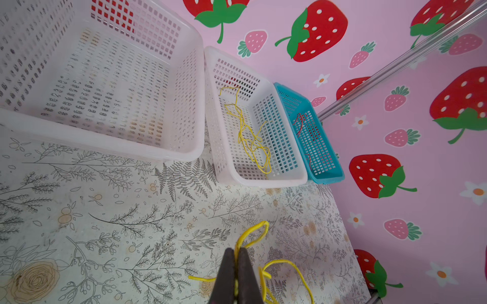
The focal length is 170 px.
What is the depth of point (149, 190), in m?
0.306
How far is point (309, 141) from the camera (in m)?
0.721
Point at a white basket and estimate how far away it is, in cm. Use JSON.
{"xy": [105, 142], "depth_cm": 19.9}
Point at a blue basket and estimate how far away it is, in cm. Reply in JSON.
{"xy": [326, 178], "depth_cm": 52.2}
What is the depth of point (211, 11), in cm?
43.9
